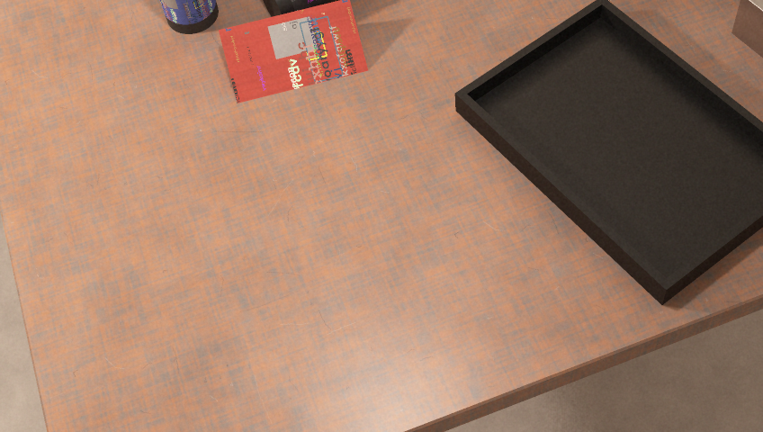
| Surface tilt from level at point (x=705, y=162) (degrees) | 0 |
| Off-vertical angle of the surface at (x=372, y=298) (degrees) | 90 |
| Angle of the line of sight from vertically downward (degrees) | 33 |
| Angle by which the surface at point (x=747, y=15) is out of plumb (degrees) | 0 |
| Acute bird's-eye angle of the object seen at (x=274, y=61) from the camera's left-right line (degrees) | 14 |
